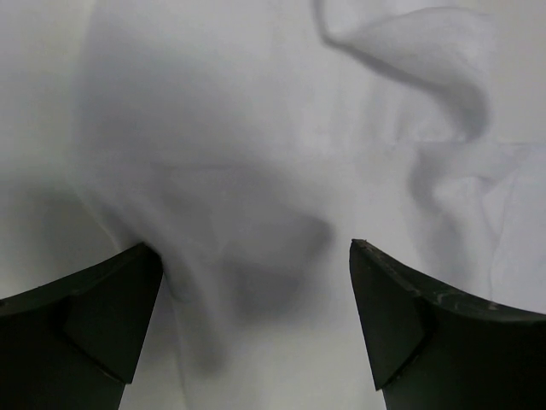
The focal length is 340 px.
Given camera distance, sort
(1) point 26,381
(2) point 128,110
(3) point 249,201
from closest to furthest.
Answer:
(1) point 26,381 < (2) point 128,110 < (3) point 249,201

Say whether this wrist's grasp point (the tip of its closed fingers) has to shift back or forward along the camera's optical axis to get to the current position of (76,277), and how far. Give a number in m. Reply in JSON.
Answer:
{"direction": "back", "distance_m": 0.052}

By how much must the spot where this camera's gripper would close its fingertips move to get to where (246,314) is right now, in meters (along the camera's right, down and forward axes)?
(-0.005, 0.039, 0.024)

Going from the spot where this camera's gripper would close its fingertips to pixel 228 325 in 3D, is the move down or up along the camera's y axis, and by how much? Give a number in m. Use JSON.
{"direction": "down", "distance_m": 0.044}

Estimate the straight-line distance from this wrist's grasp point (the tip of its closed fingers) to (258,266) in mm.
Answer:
21

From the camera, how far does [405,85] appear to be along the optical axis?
0.513 feet

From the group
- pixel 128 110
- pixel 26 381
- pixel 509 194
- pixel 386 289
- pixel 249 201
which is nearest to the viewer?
pixel 26 381

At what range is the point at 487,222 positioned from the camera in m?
0.20

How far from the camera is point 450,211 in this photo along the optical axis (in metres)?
0.19

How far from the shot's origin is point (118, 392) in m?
0.11

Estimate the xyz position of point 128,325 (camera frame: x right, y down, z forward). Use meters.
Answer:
(-0.048, 0.040, 0.115)

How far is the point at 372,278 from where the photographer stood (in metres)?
0.12

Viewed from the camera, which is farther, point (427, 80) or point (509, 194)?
point (509, 194)

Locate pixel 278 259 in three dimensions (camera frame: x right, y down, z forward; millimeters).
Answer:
(6, 26, 168)

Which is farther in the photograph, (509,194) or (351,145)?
(509,194)

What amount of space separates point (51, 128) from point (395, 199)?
0.522 feet

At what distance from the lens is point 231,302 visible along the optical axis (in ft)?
0.56

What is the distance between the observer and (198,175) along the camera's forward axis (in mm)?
146

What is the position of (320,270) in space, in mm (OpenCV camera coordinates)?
(28, 33, 177)

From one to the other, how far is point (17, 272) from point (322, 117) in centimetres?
14.8

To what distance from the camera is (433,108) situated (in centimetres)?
16.4

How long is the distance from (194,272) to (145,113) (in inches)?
2.91

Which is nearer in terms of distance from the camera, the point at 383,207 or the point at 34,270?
the point at 34,270

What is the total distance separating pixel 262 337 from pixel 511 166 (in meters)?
0.17

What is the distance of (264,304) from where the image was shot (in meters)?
0.17

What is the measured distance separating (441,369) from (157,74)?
0.431ft

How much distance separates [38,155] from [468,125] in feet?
0.65
